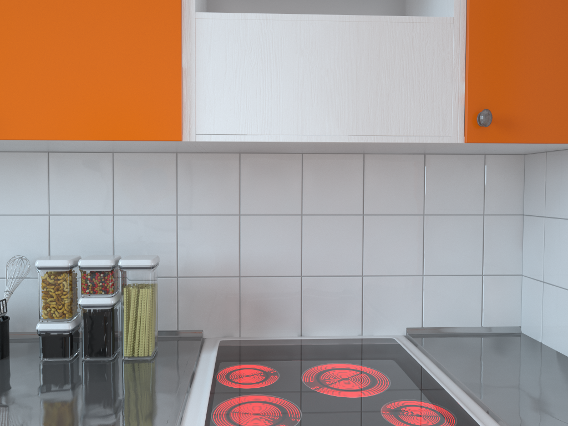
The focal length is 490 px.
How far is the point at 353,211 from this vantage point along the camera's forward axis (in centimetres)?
149

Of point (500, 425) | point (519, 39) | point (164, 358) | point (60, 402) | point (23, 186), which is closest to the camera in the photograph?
point (500, 425)

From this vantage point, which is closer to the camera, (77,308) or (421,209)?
(77,308)

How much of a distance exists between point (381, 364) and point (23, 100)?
1053 millimetres

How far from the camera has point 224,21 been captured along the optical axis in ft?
3.63

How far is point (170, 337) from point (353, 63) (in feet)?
3.04

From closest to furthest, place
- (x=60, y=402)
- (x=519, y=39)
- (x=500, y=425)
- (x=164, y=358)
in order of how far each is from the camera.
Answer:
(x=500, y=425) → (x=60, y=402) → (x=519, y=39) → (x=164, y=358)

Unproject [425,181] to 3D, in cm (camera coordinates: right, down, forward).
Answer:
(47, -8, 150)

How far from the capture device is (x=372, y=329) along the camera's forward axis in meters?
1.51

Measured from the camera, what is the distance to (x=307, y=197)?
1.48 metres

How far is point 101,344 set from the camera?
1260mm

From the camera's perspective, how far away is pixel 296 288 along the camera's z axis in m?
1.49

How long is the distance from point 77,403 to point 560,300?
123 centimetres

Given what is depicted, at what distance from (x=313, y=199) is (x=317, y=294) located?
0.29 meters

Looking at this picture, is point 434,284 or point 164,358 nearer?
point 164,358

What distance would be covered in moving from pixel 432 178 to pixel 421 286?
333 mm

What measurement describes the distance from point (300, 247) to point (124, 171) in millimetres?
569

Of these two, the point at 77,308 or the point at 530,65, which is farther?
the point at 77,308

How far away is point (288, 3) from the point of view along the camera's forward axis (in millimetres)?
1462

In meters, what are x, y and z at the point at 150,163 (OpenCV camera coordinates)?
(-0.35, -0.13, 1.45)

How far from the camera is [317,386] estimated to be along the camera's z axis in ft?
3.62

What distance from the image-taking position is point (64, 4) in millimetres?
1078

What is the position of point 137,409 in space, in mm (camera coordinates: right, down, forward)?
(-265, 405, 987)
